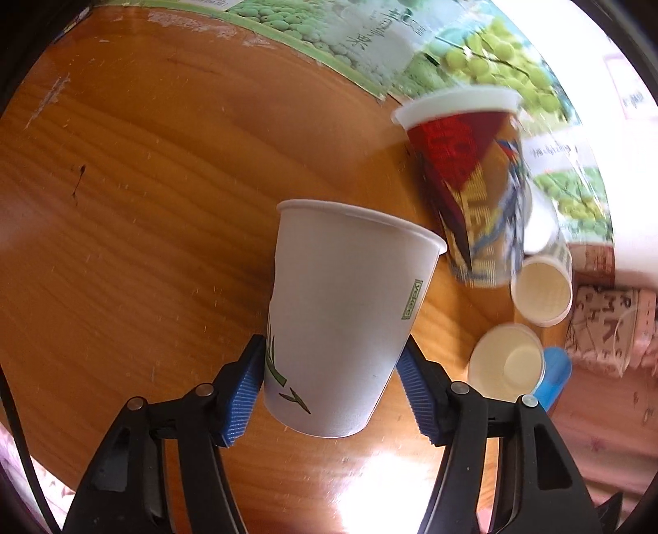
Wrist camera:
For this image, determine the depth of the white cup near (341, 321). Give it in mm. approx. 77 millimeters
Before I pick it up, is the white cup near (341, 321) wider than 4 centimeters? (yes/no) yes
